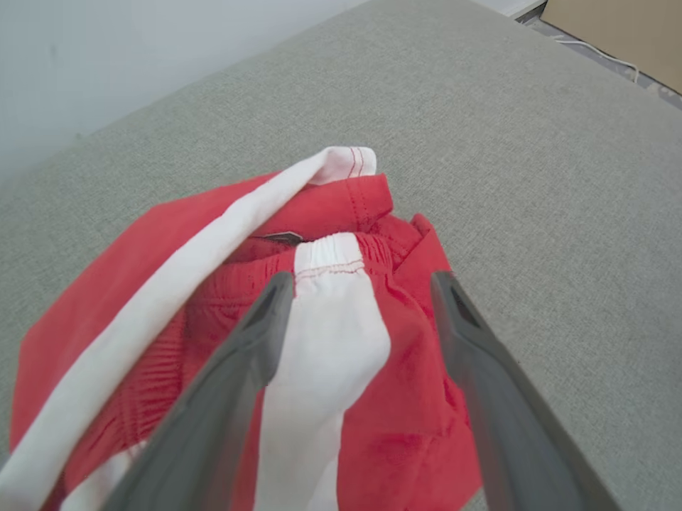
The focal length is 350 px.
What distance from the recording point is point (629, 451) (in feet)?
0.553

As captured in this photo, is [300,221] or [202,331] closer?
[202,331]

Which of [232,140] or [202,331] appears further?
[232,140]

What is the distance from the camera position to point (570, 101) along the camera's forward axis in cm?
30.3

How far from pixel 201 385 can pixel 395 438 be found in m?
0.081

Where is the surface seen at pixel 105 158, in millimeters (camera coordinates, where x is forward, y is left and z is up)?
(249, 167, 69)

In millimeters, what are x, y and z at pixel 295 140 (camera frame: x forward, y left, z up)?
(251, 33, 83)

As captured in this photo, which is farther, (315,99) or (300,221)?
(315,99)

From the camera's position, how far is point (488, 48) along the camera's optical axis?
34.1cm

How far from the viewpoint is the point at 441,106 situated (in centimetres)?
28.0

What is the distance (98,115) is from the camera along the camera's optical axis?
1.237ft

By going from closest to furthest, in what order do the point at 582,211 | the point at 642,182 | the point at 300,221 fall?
the point at 300,221 < the point at 582,211 < the point at 642,182

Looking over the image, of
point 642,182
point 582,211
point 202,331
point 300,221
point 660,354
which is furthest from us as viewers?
point 642,182

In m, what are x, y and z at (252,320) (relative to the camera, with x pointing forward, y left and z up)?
(0.087, 0.022, -0.016)

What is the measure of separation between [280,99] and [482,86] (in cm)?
17.9

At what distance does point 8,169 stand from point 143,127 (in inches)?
7.86

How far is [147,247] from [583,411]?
0.218m

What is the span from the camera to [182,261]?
11.6cm

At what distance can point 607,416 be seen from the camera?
0.175 meters

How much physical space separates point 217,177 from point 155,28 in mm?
256

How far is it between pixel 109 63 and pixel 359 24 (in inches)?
10.26

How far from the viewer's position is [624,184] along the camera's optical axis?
0.837 ft

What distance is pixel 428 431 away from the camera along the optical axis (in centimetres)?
11.6
